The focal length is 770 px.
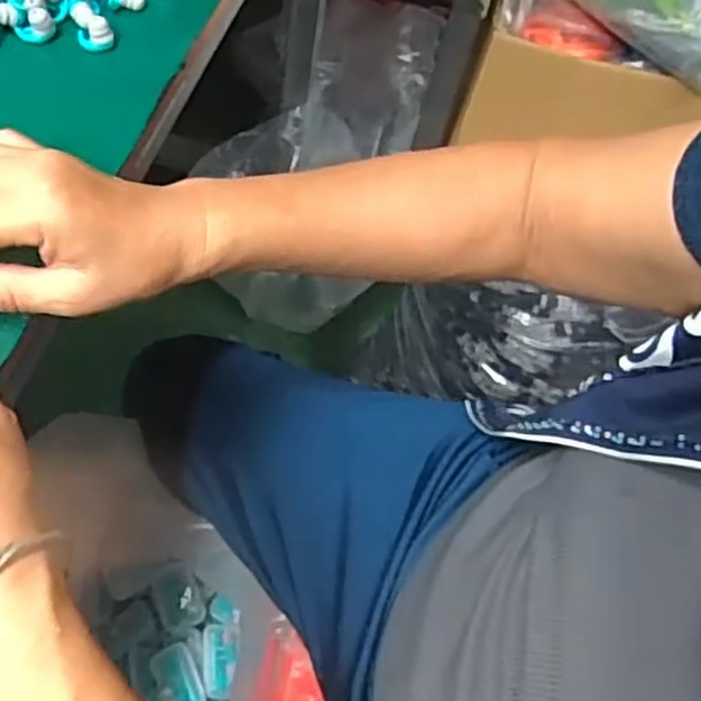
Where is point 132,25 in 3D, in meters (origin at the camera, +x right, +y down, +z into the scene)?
(-0.141, -0.210, 0.469)

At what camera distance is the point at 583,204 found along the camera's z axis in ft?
1.193

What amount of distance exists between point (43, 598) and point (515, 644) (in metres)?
0.191

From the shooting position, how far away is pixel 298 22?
973 millimetres

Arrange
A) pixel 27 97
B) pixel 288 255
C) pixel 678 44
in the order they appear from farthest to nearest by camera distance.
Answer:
pixel 678 44 > pixel 27 97 > pixel 288 255

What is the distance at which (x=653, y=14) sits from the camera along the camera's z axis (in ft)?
2.988

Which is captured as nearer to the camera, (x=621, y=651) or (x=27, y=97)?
(x=621, y=651)

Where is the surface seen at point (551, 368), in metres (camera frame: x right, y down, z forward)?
(0.241, 0.017, 0.985)

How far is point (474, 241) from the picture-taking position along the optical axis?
394 millimetres

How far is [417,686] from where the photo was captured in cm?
36.9

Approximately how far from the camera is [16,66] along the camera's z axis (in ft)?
1.469

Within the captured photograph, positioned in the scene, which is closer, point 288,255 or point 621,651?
point 621,651

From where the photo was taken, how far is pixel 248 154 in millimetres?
1073

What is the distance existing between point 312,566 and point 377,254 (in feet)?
0.694

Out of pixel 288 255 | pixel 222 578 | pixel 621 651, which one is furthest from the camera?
pixel 222 578

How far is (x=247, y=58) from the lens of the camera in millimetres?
1438

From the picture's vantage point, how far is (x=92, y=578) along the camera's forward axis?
69.3 cm

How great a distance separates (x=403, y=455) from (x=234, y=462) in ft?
0.390

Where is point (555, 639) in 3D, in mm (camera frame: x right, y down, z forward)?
(77, 109, 317)

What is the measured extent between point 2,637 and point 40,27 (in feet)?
1.140

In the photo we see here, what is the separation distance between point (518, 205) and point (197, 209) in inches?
6.27

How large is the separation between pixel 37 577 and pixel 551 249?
0.909 feet

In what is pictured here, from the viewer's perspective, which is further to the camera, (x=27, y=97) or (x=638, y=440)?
(x=27, y=97)
